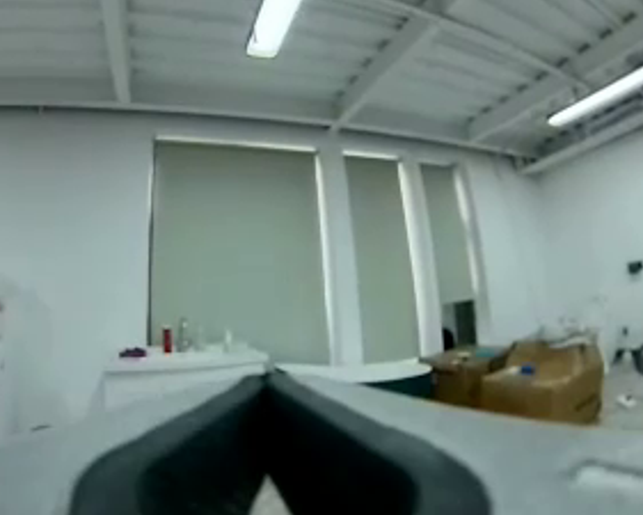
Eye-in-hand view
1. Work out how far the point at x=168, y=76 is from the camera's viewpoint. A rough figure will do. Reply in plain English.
From the viewpoint of this photo, the point at x=168, y=76 is 2.8m away.
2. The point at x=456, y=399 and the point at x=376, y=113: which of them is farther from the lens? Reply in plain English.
Of the point at x=456, y=399 and the point at x=376, y=113, the one sitting further away is the point at x=376, y=113.
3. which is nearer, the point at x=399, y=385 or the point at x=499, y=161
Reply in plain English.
Between the point at x=399, y=385 and the point at x=499, y=161, the one more in the foreground is the point at x=399, y=385.
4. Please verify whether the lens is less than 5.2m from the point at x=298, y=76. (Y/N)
Y.
